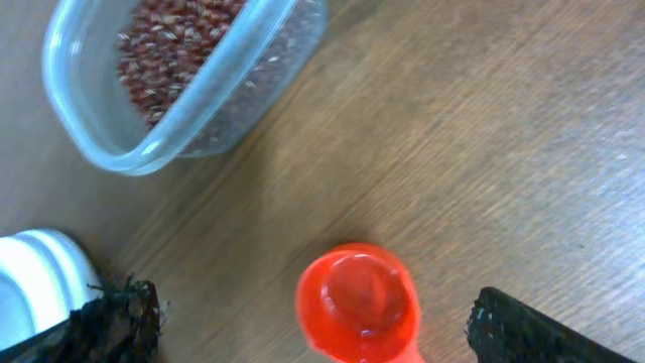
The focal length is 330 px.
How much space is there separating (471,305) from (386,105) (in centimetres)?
11.1

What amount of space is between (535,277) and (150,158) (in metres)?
0.187

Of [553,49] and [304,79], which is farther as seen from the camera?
[304,79]

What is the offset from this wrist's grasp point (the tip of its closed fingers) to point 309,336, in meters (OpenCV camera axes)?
(-0.005, 0.047, 0.078)

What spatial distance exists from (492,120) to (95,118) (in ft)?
0.709

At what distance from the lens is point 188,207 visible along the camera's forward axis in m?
0.235

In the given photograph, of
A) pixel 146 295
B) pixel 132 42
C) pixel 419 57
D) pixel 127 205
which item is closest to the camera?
pixel 146 295

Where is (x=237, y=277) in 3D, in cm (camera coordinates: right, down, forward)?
(-5.4, 6.4, 21.5)

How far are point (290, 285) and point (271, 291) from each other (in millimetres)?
15

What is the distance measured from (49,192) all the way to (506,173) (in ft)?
1.238

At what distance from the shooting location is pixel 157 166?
0.158m

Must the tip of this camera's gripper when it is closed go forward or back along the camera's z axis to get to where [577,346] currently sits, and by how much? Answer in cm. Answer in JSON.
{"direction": "back", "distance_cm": 3.4}

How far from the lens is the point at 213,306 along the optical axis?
22.1 centimetres

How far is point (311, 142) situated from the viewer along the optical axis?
198 mm

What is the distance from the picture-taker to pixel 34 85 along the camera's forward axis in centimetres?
32.9

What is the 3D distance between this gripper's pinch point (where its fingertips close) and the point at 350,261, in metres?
0.089

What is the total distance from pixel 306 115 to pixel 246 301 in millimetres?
125

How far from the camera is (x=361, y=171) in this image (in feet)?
0.608

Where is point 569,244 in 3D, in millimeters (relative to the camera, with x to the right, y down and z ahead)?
(112, 28, 145)

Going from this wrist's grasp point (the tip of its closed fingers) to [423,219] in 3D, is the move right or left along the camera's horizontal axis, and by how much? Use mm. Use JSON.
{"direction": "right", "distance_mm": 54}

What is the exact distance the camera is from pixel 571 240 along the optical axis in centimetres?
14.5

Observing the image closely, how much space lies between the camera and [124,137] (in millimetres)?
190

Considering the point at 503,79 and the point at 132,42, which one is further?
the point at 132,42

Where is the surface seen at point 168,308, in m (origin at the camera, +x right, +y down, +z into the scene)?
(-0.110, 0.093, 0.237)

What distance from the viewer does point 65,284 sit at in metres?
0.247

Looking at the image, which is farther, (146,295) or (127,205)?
(127,205)

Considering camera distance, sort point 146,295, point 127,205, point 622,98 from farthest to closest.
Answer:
point 127,205 > point 622,98 > point 146,295
